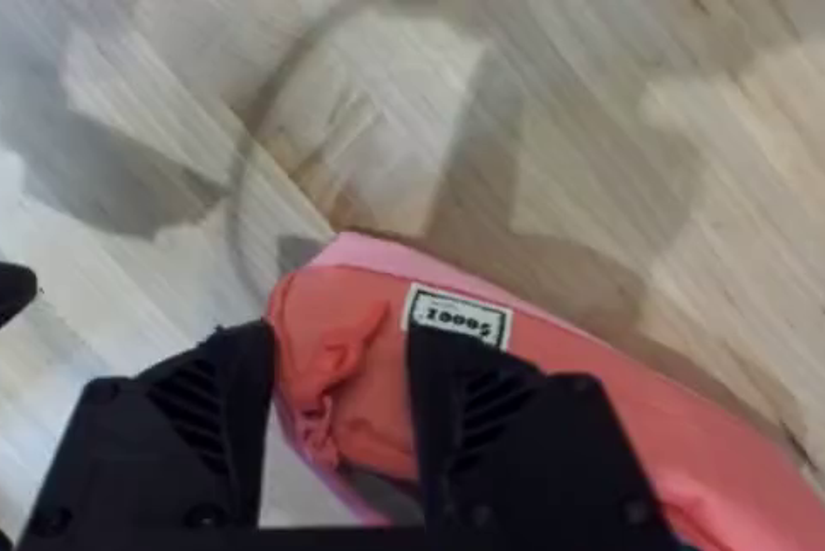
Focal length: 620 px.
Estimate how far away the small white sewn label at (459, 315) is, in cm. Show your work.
Real size ≈ 3.8 cm
Edges: (407, 306), (511, 325)
Apparent size = √((511 − 407)² + (325 − 306)²) = 106 px
Depth = focal length × real size ÷ apparent size = 620 × 3.8 ÷ 106 = 22.2 cm
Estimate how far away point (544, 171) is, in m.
0.231
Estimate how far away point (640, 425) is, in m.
0.209
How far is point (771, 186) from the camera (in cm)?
21.6
